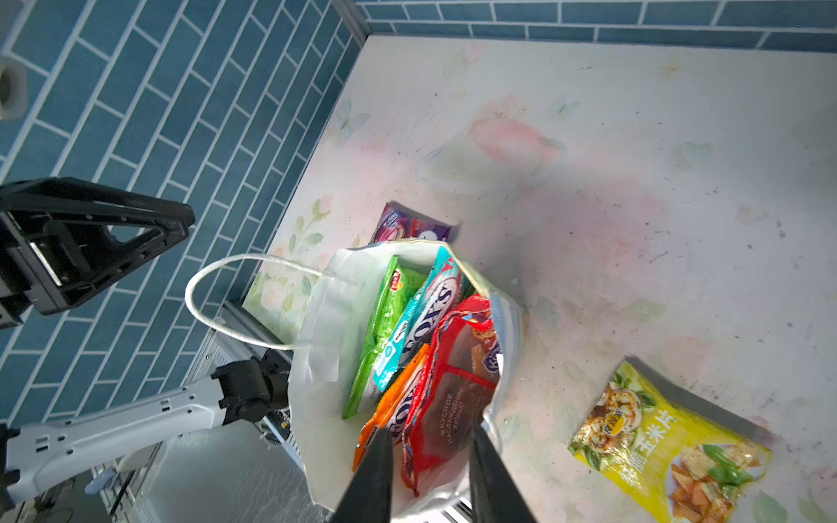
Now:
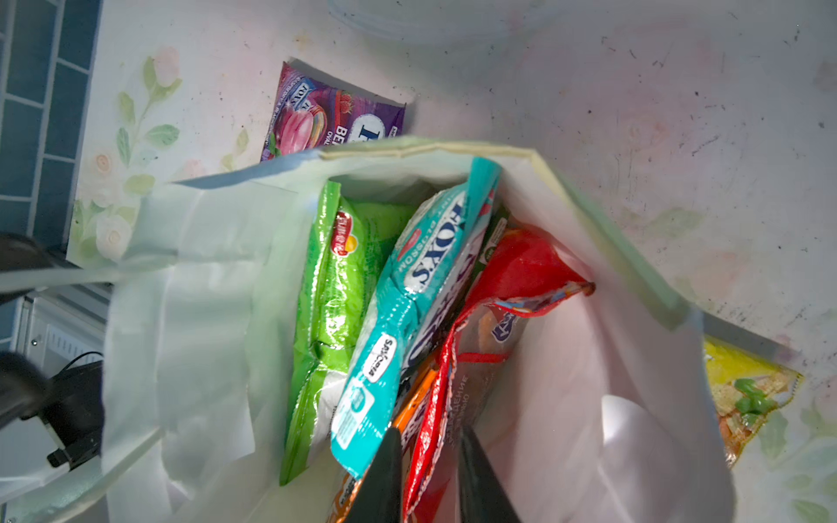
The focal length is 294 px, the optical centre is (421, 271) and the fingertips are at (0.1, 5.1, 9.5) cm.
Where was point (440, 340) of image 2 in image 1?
[433, 333]
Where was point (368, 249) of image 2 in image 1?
[407, 290]
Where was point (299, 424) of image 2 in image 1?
[358, 383]
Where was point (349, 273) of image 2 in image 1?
[396, 300]
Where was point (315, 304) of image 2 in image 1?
[378, 314]
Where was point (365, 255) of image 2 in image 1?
[405, 293]
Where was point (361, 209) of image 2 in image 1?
[407, 271]
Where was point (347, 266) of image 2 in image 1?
[395, 296]
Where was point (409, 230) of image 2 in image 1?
[424, 279]
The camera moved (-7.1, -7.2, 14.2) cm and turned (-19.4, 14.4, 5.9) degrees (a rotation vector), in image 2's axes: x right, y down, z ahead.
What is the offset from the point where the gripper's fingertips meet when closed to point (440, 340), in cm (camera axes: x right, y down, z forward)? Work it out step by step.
Match in image 1: (433, 333)
Lens distortion: small
Without the rotation = (433, 333) rotated by (19.4, -14.4, -5.9) degrees = (359, 235)
Shift in y = 235 - 340 = -105 px
Pixels from centre = 235 - 271 = -36 px
Depth = (focal length · move down - pixels from centre · move ahead) / shift = (294 · (-7.2) - (-36) · 14.2) / (-105) = (-2116.8 - (-511.2)) / (-105) = -1605.6 / (-105) = 15.3 cm
Right of the camera ≈ 1.0 cm
Down from the camera ≈ 3.3 cm
From the fingertips = (right, down, depth) - fingertips = (1.0, 3.3, 15.3) - (0.1, 5.1, 9.5) = (0.9, -1.8, 5.8) cm
Between the fingers? no
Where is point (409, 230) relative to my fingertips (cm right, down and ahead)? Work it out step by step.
Match in image 1: (424, 279)
Lens distortion: small
Without the rotation = (424, 279) rotated by (19.4, -14.4, -5.9) degrees = (342, 178)
Shift in x = 342 - 409 = -67 px
Pixels from centre = 342 - 421 = -79 px
Depth = (focal length · move right - pixels from centre · move ahead) / shift = (294 · (-7.1) - (-79) · 14.2) / (-67) = (-2087.4 - (-1121.8)) / (-67) = -965.6 / (-67) = 14.4 cm
Right of the camera = (x - centre x) · depth / focal length = (409 - 421) · 14.4 / 294 = -0.6 cm
Down from the camera = (y - centre y) · depth / focal length = (230 - 271) · 14.4 / 294 = -2.0 cm
From the fingertips = (right, down, depth) - fingertips = (-0.6, -2.0, 14.4) - (0.1, 5.1, 9.5) = (-0.7, -7.1, 4.9) cm
Between the fingers? no
